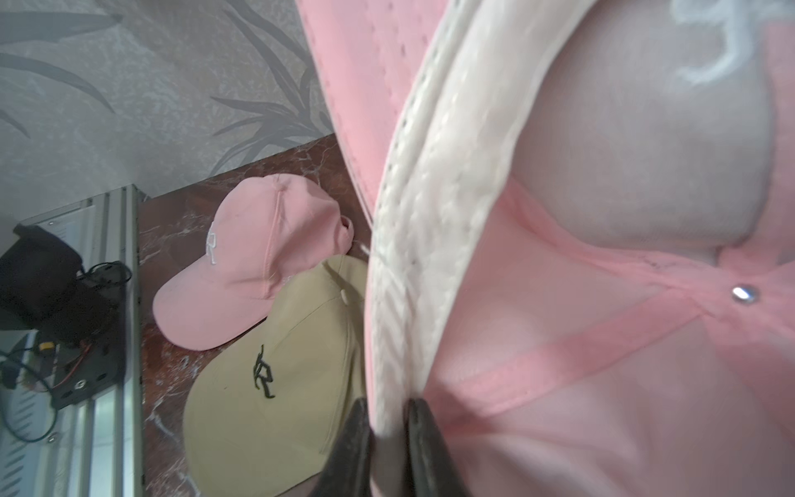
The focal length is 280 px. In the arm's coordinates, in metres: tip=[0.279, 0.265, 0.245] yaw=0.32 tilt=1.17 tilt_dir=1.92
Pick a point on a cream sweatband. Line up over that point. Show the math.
Cream sweatband: pixel (430, 215)
Going straight down, the gripper lands at: (390, 409)
Gap right in the picture ≈ 0.013 m
Gap up in the picture ≈ 0.026 m
Picture right, in the arm's axes = (cos(yaw), sin(yaw)) = (cos(0.32), sin(0.32)) = (0.949, 0.315)
Picture up, in the arm's axes = (-sin(yaw), cos(yaw)) = (-0.315, 0.949)
Move = gap right · picture right + gap up · picture up = 0.013 · (0.949, 0.315) + 0.026 · (-0.315, 0.949) = (0.004, 0.029) m
Goal = tip + move = (0.279, 0.265) + (0.004, 0.029) = (0.283, 0.294) m
Distance to move = √(0.004² + 0.029²) = 0.029 m
Already lined up (within 0.02 m)? 0.029 ≥ 0.02, so no
